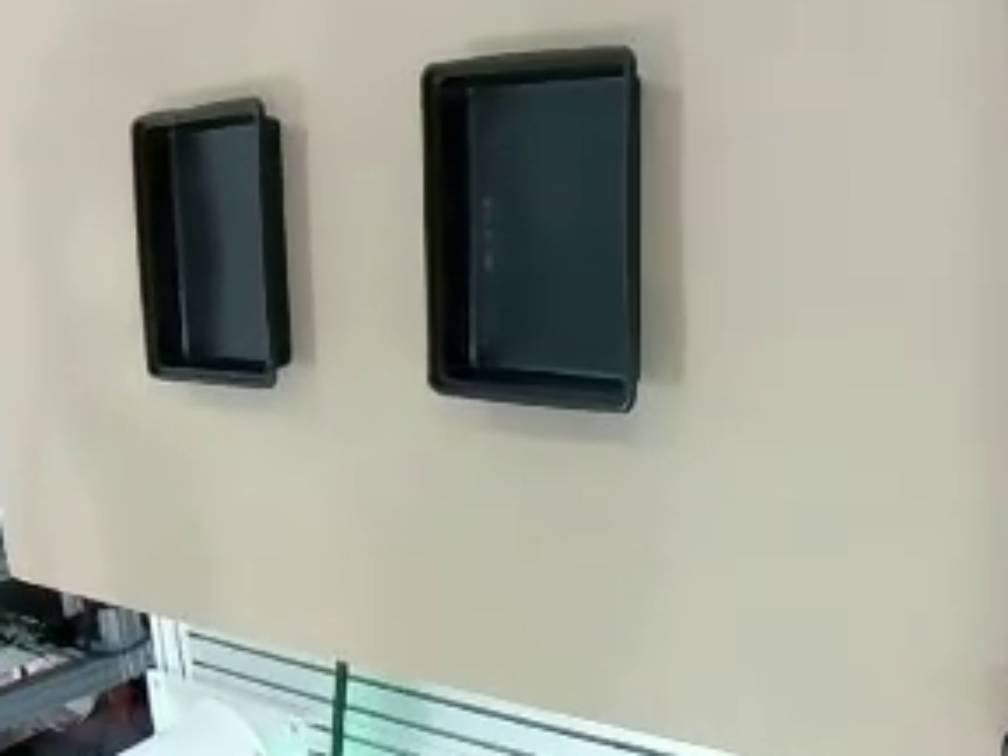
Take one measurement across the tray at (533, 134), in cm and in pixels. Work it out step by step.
True size ≈ 19.2 cm
Opposite edges: (532, 54), (532, 404)
Size in the image = 404 − 54 = 350 px
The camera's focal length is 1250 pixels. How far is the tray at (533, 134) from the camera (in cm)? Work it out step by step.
Depth = focal length × true size / size in the image = 1250 × 19.2 / 350 = 68.6 cm
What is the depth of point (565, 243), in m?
0.682
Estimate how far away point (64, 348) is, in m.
0.986
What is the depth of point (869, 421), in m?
0.606
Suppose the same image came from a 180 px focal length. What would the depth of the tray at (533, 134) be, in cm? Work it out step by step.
Depth = focal length × true size / size in the image = 180 × 19.2 / 350 = 9.9 cm
